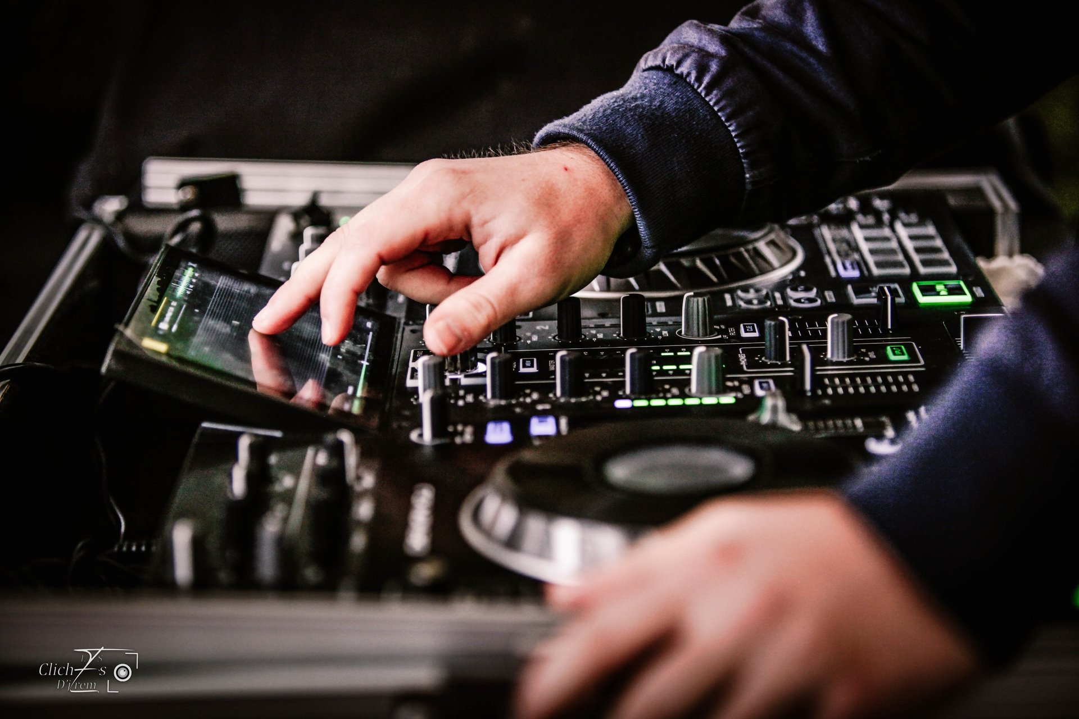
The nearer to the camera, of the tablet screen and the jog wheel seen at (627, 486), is the jog wheel.
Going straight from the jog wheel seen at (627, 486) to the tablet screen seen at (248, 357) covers 0.23 m.
